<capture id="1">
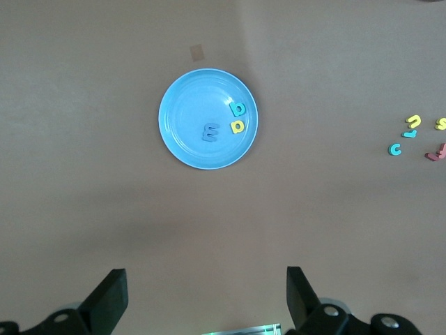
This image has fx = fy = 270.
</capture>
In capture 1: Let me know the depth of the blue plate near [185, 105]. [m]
0.547 m.
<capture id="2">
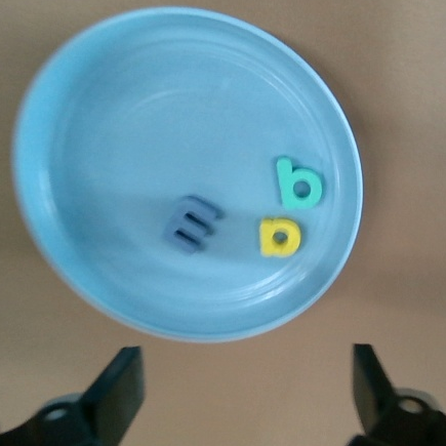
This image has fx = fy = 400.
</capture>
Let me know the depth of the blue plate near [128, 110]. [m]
0.228 m.
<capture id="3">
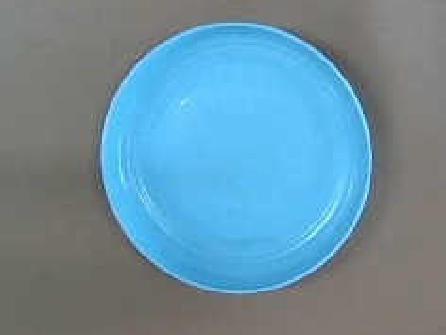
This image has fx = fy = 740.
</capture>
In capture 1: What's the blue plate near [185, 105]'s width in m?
0.198 m.
